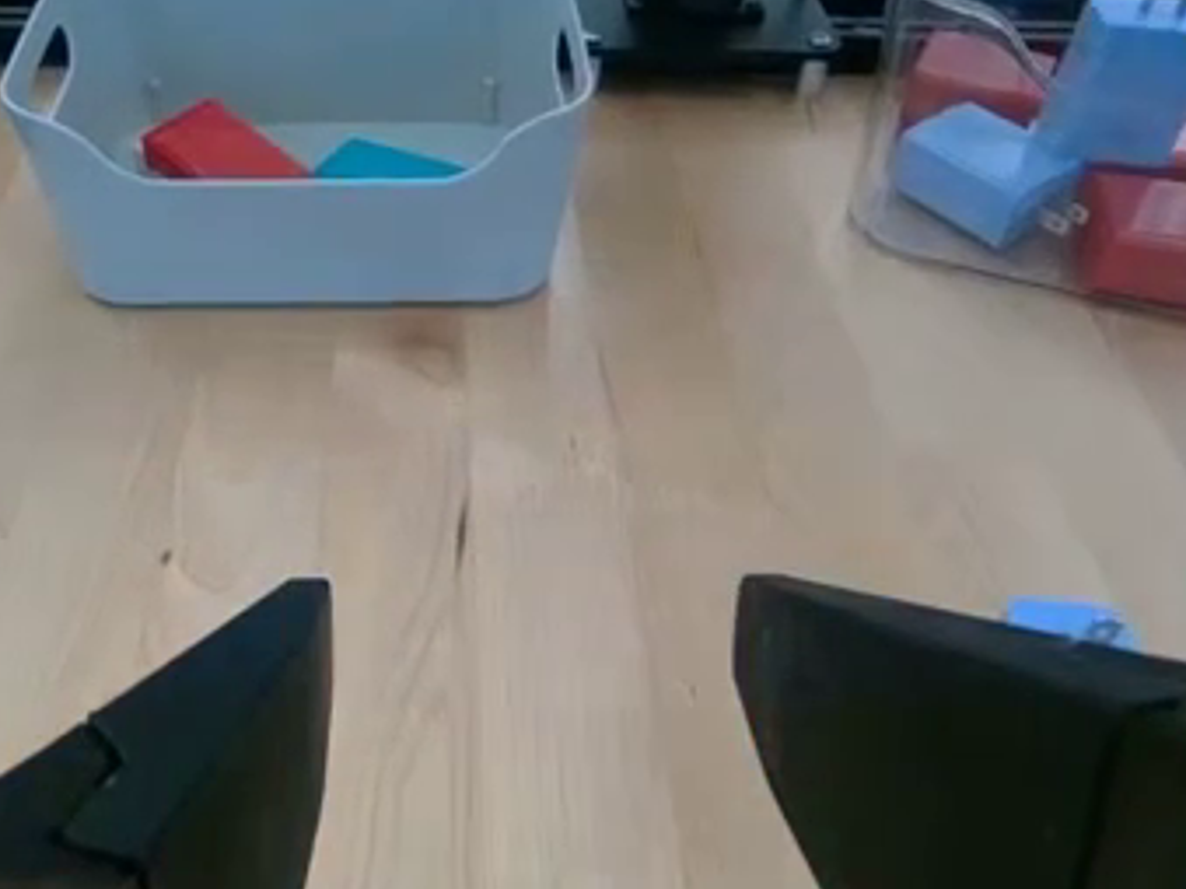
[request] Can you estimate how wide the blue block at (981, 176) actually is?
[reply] about 5.8 cm
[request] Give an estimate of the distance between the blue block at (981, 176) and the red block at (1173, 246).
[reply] about 7.1 cm
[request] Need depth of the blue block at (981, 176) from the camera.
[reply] about 43.6 cm
